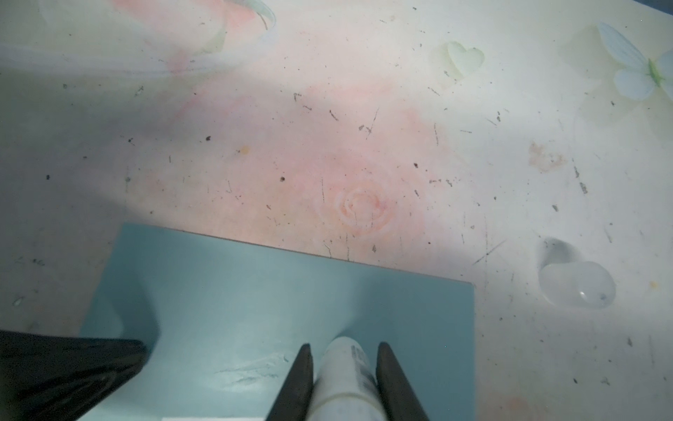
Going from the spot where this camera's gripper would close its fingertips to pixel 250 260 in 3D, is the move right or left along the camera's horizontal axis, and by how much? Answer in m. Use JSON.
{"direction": "left", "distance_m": 0.054}

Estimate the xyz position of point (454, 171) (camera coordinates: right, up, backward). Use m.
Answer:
(0.083, 0.034, -0.175)

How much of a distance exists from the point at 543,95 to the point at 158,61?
1.010 feet

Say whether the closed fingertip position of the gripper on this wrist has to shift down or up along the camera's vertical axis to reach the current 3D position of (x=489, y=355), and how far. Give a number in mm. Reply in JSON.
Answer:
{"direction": "down", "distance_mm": 26}

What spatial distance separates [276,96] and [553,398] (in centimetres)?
25.8

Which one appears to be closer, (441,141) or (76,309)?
(76,309)

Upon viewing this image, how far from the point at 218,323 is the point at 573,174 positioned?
27.1 cm

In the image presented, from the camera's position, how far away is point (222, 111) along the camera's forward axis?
16.8 cm

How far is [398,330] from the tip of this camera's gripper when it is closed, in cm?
6.1

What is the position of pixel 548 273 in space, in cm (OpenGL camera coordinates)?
(13.9, -3.3, -16.1)

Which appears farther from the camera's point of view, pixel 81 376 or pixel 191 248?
pixel 191 248

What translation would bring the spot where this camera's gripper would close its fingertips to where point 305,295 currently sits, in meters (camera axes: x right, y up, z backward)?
(-0.021, 0.008, -0.048)

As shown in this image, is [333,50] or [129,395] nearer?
[129,395]

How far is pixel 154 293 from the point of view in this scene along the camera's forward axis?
0.134 m

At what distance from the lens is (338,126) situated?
0.175m

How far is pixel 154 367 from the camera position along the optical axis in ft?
0.410

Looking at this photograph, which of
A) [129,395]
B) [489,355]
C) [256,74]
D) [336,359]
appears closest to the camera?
[336,359]

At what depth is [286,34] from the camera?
7.56 inches

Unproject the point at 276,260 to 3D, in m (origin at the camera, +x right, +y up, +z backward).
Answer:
(-0.040, -0.023, -0.146)

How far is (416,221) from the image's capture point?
0.162 meters

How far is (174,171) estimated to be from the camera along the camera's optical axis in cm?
15.4

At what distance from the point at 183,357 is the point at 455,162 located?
208 mm

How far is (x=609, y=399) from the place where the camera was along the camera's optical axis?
0.145 metres

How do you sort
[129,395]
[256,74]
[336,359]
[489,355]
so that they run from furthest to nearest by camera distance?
[256,74] > [489,355] > [129,395] > [336,359]

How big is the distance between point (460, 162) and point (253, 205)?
0.151 meters

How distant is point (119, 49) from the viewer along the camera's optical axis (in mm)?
173

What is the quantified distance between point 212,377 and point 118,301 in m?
0.066
